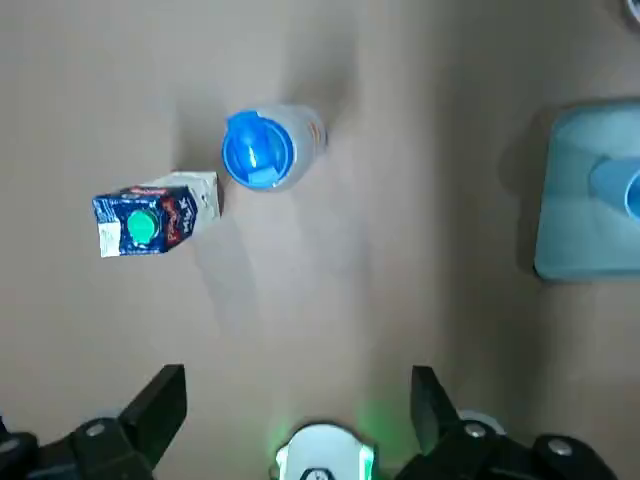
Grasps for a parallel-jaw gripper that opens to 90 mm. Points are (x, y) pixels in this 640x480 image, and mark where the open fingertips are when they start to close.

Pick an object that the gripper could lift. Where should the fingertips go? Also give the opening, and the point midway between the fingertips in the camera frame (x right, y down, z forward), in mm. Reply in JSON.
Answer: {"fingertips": [[150, 181], [159, 258]], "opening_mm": 83, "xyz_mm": [-172, -25, 401]}

